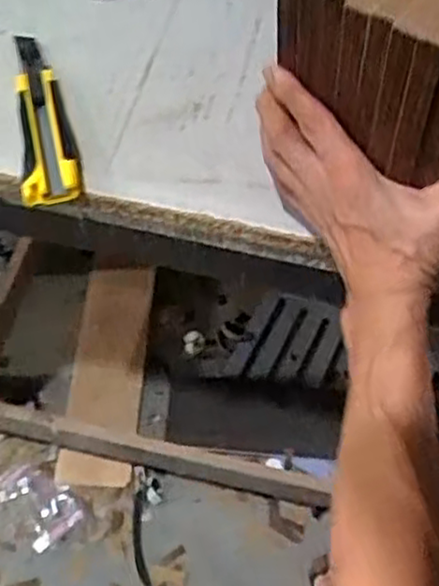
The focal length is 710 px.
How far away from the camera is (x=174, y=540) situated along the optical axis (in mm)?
1152

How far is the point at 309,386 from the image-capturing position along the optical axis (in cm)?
130.8

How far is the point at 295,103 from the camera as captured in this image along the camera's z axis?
16.84 inches

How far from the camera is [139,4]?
62.2 cm

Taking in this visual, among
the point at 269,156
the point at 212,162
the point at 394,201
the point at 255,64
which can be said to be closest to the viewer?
the point at 394,201

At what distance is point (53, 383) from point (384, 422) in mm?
993

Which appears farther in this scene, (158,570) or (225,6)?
(158,570)

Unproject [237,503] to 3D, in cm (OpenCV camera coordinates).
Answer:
(3.0, 34.8, 120.4)

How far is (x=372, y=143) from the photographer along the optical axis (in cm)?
41.3

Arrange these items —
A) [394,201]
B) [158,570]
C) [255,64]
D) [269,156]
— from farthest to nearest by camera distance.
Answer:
1. [158,570]
2. [255,64]
3. [269,156]
4. [394,201]

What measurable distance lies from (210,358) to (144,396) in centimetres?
13.7

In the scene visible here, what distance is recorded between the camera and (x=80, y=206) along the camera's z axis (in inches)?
20.28

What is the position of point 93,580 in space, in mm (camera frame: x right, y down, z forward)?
(-193, 439, 1118)

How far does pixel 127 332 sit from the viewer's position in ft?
4.301

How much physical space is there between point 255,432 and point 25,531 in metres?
0.399

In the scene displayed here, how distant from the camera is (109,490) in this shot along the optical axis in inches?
46.65

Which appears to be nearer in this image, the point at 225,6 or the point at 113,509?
the point at 225,6

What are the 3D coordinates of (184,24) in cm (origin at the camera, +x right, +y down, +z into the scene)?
(-3.0, -23.4, 60.6)

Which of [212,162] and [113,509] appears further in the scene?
[113,509]

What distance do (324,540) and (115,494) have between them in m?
0.349

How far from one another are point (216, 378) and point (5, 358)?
37.5cm

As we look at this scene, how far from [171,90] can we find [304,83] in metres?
0.161

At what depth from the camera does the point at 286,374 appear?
1.318 meters
